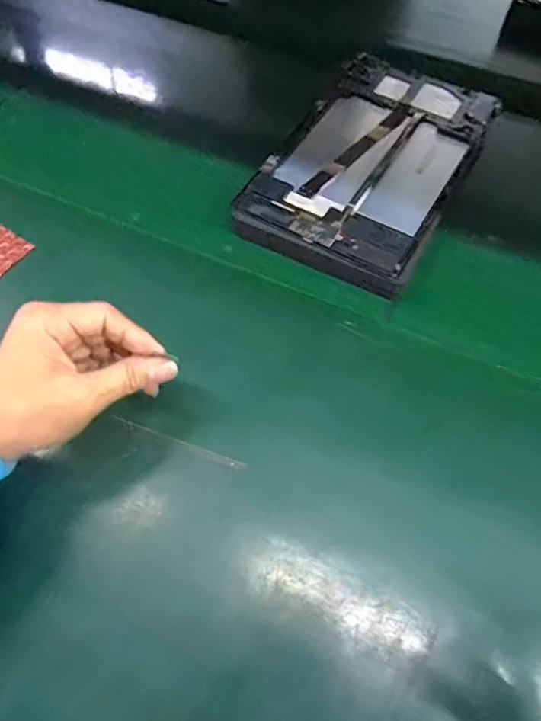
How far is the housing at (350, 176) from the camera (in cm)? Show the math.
Opposite edges: (417, 74), (308, 267)
True span: about 19.3 cm
Span in the image = sqrt((417 - 308)^2 + (267 - 74)^2) = 222 px
Focal length: about 510 px
Distance = focal length * true span / span in the image = 510 * 19.3 / 222 = 44.3 cm
